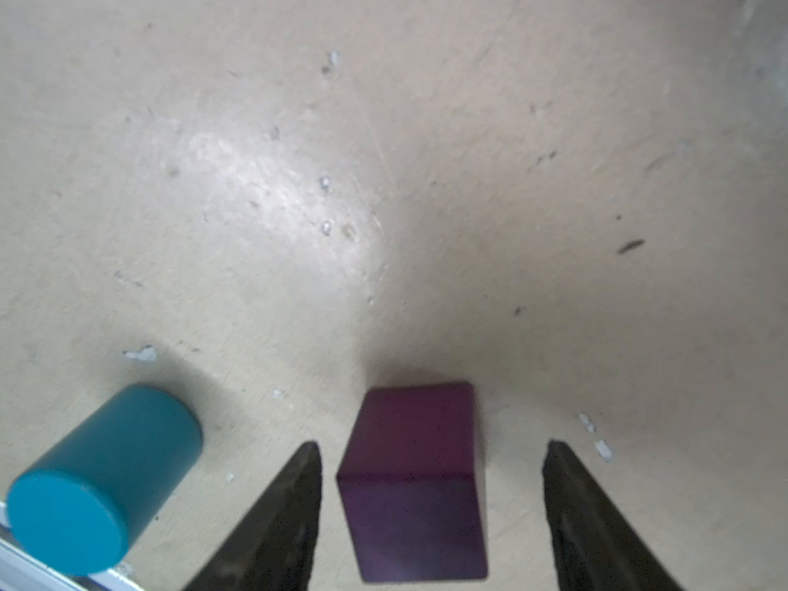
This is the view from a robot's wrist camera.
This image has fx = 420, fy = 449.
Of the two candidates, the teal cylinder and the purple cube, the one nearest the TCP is the purple cube.
